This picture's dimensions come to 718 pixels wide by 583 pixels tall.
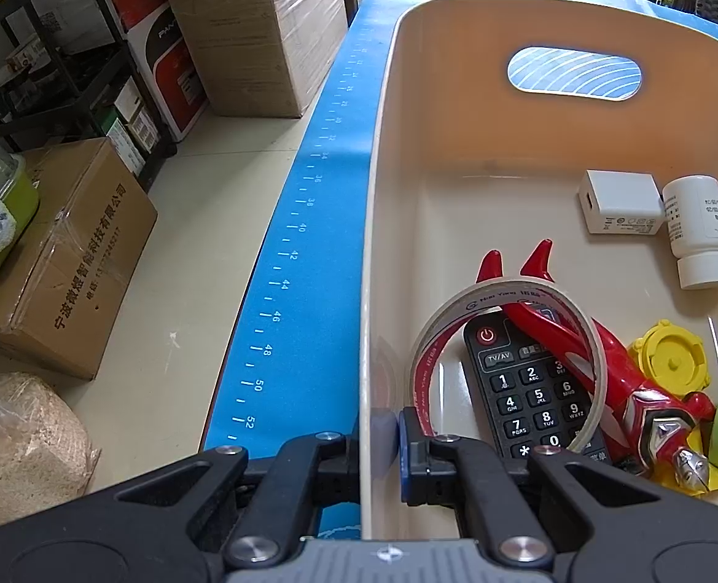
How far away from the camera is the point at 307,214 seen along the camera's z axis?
273 millimetres

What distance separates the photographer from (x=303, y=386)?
219mm

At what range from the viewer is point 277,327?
0.777 ft

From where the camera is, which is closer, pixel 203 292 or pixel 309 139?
pixel 309 139

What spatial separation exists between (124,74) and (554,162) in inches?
35.24

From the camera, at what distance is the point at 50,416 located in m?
0.593

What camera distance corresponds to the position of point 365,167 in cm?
28.7

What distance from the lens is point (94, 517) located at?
60 mm

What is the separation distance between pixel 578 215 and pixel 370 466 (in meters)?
0.222

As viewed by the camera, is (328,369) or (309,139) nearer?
(328,369)

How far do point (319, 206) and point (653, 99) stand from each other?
0.213 meters

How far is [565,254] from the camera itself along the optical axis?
0.240 m

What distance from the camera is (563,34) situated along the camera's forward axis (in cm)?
19.5

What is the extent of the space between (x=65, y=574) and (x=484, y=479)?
0.237 feet

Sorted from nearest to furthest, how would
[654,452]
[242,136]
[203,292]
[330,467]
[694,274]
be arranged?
1. [330,467]
2. [654,452]
3. [694,274]
4. [203,292]
5. [242,136]

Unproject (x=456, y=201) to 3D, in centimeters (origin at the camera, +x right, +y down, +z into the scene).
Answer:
(5.7, -5.3, 26.3)

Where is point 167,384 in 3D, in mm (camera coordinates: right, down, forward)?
(-322, 153, 711)
